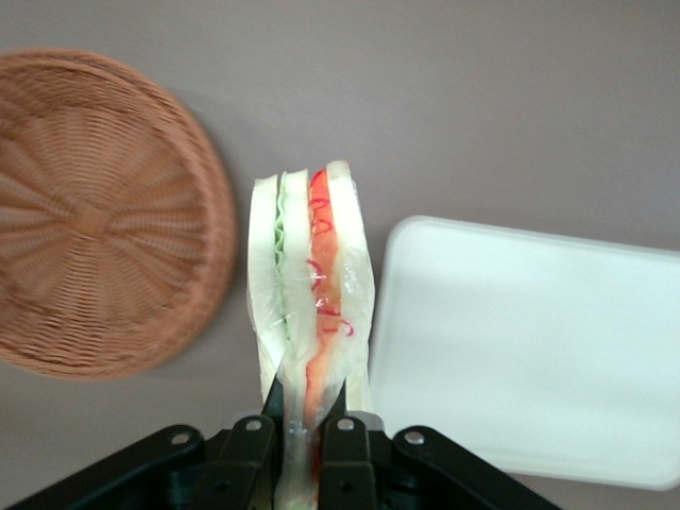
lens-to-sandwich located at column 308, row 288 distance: 15.4cm
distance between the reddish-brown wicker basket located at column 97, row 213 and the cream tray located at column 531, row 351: 47.1cm
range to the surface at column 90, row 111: 38.2cm
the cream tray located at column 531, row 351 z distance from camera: 44.6cm
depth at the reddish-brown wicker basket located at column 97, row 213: 40.1cm
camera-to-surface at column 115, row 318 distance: 41.9cm
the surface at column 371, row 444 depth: 11.5cm
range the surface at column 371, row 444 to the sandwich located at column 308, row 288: 6.1cm
